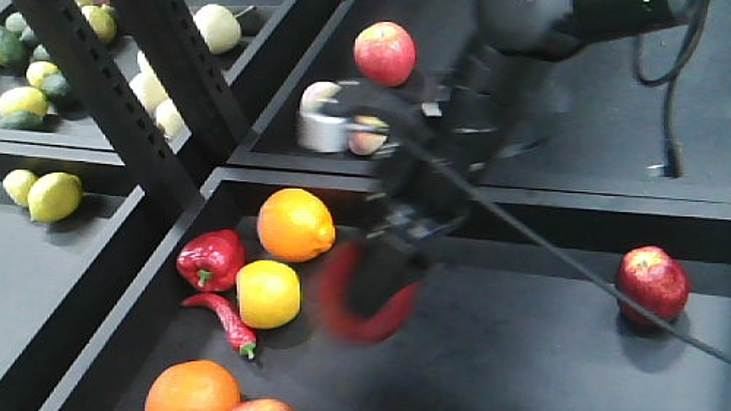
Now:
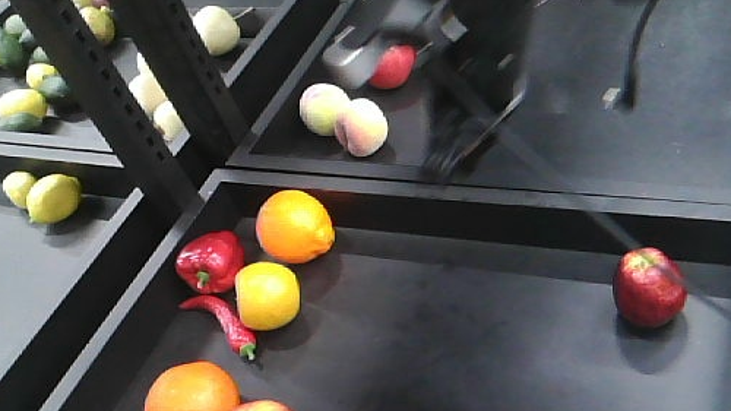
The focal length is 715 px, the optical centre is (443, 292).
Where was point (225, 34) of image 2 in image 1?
[226, 32]
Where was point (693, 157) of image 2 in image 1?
[695, 156]
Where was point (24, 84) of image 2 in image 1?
[25, 82]
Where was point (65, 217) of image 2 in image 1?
[66, 215]
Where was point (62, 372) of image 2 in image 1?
[63, 370]
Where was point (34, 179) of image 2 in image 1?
[35, 177]
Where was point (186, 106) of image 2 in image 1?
[187, 104]
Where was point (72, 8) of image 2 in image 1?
[73, 6]
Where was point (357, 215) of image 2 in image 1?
[358, 214]
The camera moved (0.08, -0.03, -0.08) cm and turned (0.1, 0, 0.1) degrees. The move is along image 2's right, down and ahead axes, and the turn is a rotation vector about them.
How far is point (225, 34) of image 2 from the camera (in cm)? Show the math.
Same point in image 1: (226, 32)
Lens distortion: small
With the camera's turn undone = (226, 32) rotated by (-0.1, 0, -0.1) degrees = (226, 34)
Parallax in x = 226 - 225 = 1 px, too small to triangulate
Estimated depth ≈ 131.1 cm
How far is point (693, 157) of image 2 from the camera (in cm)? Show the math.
Same point in image 1: (695, 156)
Lens distortion: small
With the camera's turn undone = (695, 156) rotated by (-0.1, 0, -0.1) degrees = (695, 157)
Parallax in x = 695 - 693 = 2 px, too small to triangulate
Estimated depth ≈ 91.5 cm
